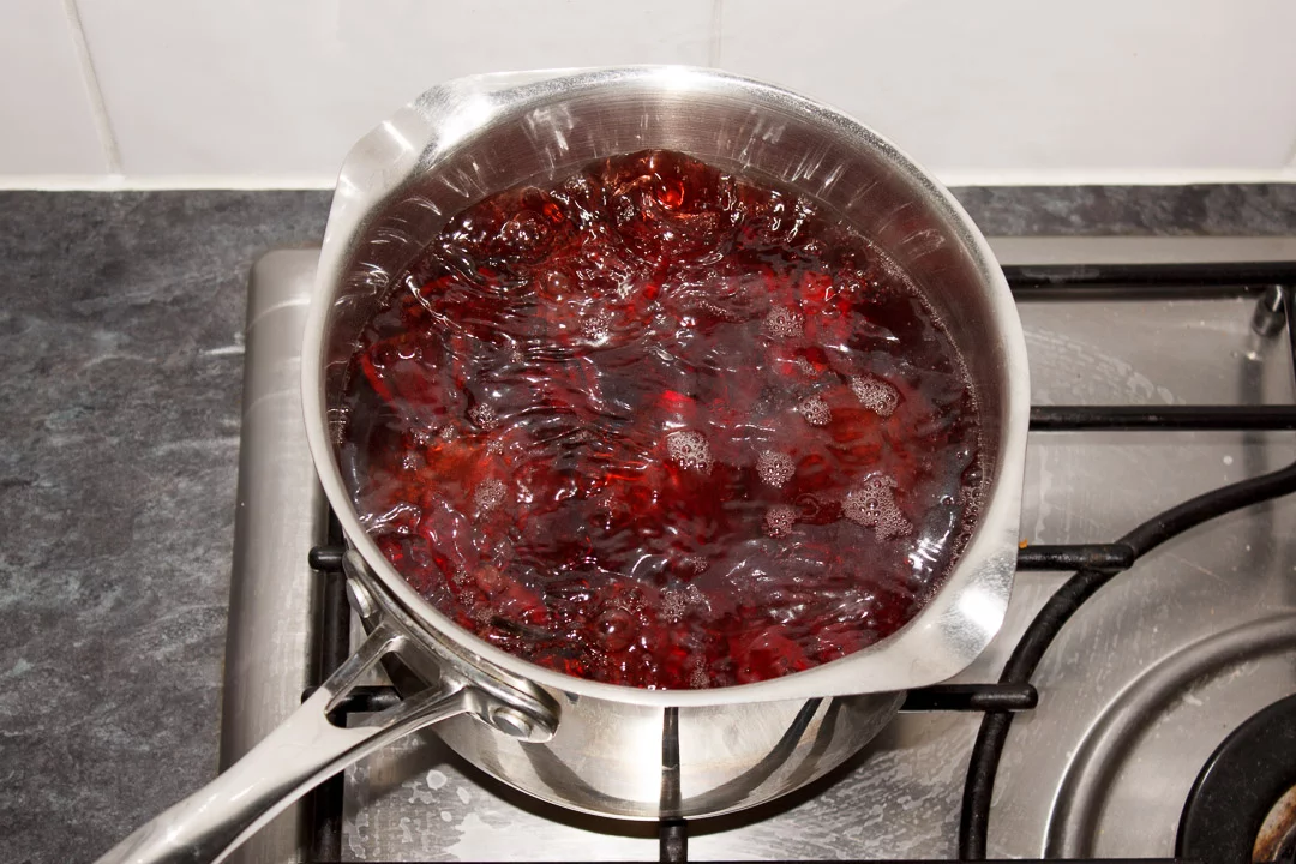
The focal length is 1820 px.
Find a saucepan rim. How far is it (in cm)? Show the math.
Location: (837, 678)
Edges: (349, 154), (1002, 621)
Apparent span = sqrt((1002 - 349)**2 + (621 - 154)**2) = 803 px
True span ~ 20.0 cm
Depth = focal length * true span / apparent span = 1820 * 20.0 / 803 = 45.3 cm
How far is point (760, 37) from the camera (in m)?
0.617
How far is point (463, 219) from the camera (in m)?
0.523
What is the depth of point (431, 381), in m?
0.499
